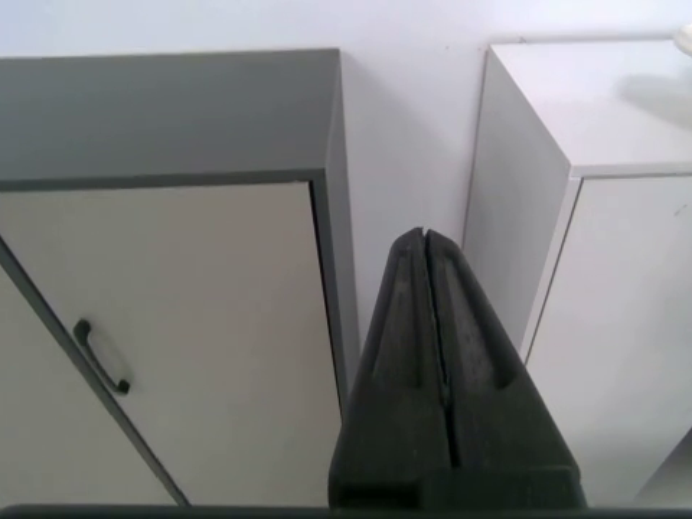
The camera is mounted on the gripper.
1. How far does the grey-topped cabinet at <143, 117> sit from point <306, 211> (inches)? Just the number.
7.2
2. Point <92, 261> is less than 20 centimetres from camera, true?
Nope.
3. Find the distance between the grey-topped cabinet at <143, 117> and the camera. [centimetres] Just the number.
42.4
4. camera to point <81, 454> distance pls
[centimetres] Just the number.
58.7
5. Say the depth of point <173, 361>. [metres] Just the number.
0.471
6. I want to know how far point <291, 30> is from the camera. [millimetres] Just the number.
525
